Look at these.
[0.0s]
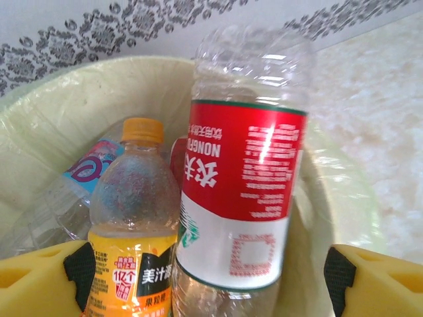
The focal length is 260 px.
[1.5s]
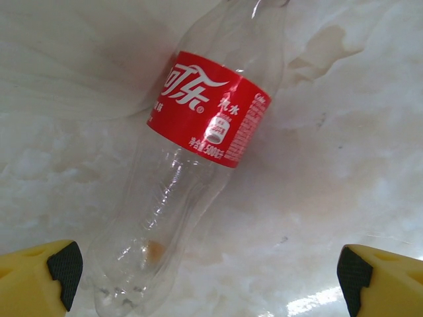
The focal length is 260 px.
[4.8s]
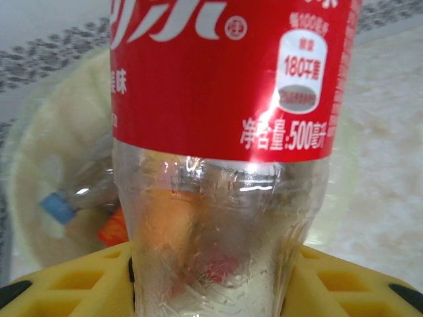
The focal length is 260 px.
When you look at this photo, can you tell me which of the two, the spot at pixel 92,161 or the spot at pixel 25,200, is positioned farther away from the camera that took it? the spot at pixel 92,161
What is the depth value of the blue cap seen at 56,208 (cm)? about 24.1 cm
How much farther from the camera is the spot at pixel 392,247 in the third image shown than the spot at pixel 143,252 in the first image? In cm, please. 25.7 cm
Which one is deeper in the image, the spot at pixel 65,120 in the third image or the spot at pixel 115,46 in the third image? the spot at pixel 65,120 in the third image
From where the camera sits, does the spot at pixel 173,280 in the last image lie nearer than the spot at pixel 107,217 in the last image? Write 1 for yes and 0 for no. 1
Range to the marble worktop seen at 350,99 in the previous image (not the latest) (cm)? about 16.6 cm
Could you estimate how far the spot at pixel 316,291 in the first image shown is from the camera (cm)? about 13.3 cm
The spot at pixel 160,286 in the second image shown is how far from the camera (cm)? about 20.5 cm
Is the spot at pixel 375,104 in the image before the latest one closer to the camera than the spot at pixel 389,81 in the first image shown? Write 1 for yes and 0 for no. 1
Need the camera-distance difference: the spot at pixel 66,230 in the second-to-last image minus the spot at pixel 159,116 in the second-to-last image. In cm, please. about 9.3 cm
